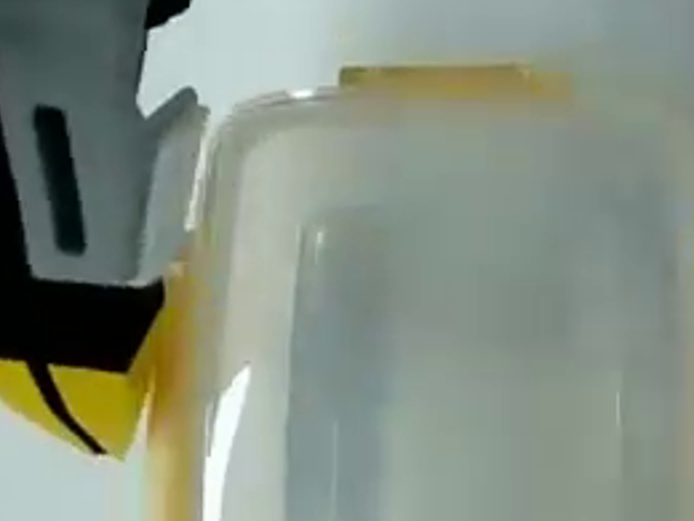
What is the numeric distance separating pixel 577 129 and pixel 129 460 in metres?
0.232

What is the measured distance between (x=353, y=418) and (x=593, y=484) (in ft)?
0.303

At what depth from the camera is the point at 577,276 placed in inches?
7.80

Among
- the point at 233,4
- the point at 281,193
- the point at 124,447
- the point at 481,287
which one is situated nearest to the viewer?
the point at 124,447

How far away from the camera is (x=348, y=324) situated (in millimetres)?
211

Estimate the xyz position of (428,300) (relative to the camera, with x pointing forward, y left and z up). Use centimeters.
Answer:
(20.7, -3.0, -1.5)

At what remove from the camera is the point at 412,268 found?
0.694 ft

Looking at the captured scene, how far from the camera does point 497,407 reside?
191mm

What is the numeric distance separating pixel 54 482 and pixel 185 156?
20.4 centimetres

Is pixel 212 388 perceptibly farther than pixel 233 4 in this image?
No

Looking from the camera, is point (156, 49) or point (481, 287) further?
point (156, 49)

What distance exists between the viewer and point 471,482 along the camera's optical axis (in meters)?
0.186

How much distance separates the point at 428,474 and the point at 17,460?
0.641ft

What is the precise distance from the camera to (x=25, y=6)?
0.063m

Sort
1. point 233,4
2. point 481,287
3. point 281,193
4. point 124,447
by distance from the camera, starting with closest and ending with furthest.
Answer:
point 124,447 → point 481,287 → point 281,193 → point 233,4

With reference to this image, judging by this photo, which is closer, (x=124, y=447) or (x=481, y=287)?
(x=124, y=447)

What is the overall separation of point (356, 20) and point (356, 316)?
0.462 ft

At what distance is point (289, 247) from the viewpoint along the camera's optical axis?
224 millimetres

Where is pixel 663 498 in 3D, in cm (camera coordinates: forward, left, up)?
(17.0, -11.7, -8.4)

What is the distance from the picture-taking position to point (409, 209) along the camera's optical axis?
21.8 centimetres

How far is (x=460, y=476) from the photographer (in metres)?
0.187

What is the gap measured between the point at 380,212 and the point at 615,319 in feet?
0.324

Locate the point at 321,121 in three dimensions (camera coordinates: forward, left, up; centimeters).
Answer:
(23.7, 1.1, 6.0)
